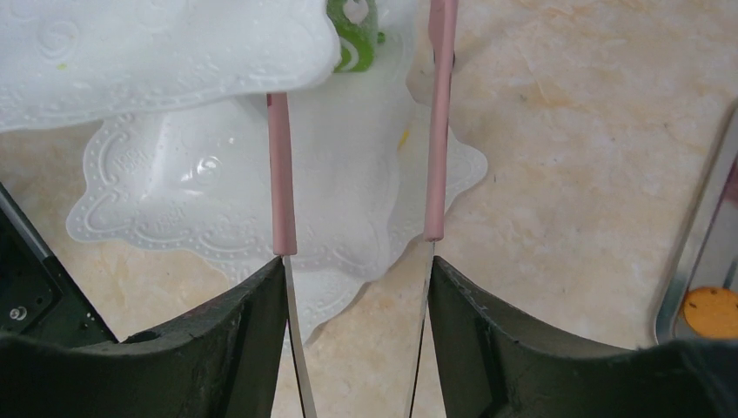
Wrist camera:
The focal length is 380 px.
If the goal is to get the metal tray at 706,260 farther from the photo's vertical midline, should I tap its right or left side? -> left
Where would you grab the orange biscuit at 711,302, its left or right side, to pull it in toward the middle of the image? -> left
